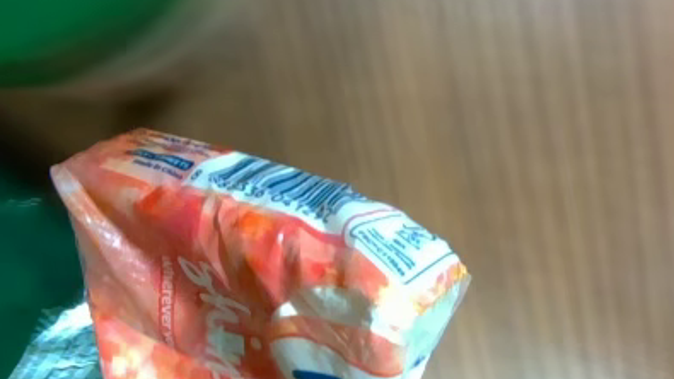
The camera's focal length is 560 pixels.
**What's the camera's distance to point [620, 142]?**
162 mm

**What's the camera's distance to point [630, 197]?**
164 mm

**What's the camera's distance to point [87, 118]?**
144 mm

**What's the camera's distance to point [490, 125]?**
157 mm

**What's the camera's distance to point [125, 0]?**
140 mm

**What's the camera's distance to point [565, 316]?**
167 mm

